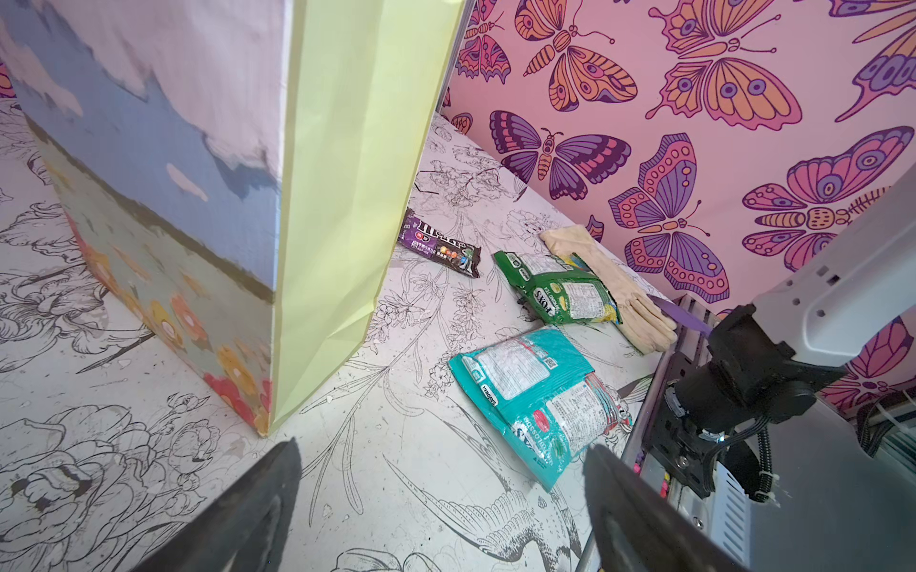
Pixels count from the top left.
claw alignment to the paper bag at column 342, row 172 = left 1.7 inches, then up 2.5 inches
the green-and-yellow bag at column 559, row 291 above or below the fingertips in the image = above
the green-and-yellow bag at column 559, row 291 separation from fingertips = 14.1 inches
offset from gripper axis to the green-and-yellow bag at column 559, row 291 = right 6.0 inches, then down 4.5 inches
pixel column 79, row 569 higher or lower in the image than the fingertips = lower
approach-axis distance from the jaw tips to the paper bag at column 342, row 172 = 3.1 inches
